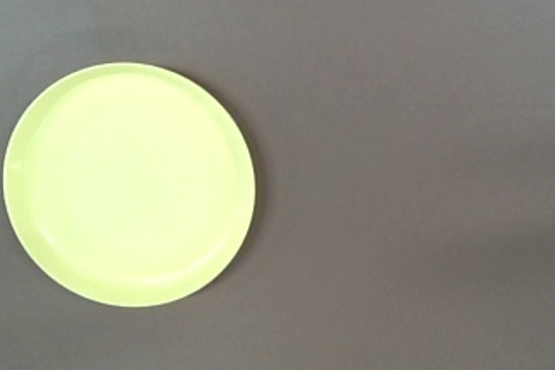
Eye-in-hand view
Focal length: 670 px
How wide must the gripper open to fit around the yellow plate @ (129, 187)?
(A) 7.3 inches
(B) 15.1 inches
A

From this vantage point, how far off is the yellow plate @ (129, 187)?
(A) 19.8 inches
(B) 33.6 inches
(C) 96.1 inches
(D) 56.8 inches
A

